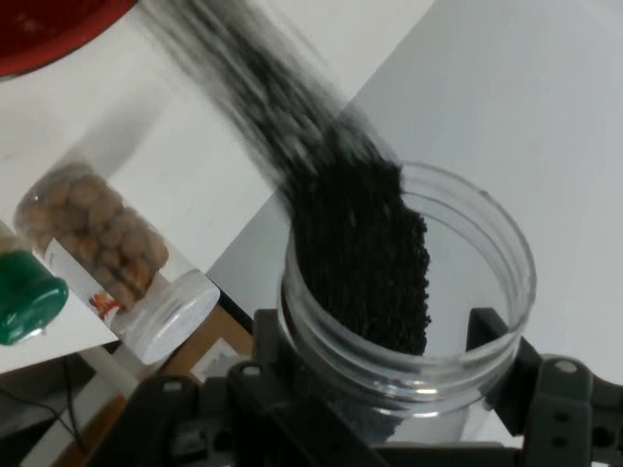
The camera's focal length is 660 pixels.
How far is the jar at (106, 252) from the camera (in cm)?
40.4
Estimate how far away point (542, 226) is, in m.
0.951
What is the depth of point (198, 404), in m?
0.143
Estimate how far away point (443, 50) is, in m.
0.957
